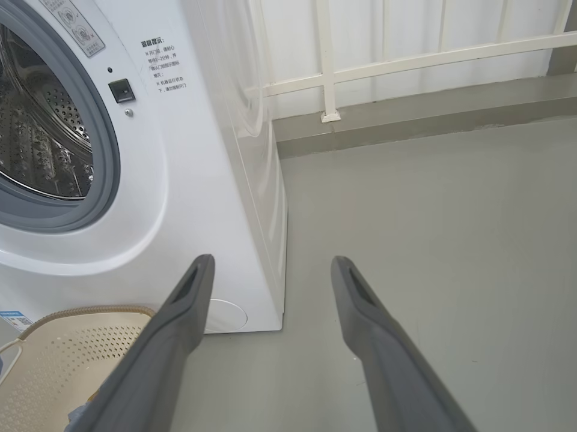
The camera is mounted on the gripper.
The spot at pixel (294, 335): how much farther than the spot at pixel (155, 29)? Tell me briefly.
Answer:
30.7 cm, approximately.
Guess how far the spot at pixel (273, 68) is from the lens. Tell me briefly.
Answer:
Close to 100.3 cm.
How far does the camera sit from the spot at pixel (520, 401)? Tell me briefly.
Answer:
Looks like 41.5 cm.
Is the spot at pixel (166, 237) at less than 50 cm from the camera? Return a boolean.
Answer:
True
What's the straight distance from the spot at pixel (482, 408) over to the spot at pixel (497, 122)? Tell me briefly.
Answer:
Around 90.9 cm, point to point.
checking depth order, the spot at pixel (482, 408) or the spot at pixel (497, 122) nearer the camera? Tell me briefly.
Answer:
The spot at pixel (482, 408) sits closer.
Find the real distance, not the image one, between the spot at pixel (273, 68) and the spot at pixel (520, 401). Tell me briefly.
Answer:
Close to 103.2 cm.
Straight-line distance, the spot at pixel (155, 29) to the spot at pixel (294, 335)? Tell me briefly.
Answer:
About 50.9 cm apart.
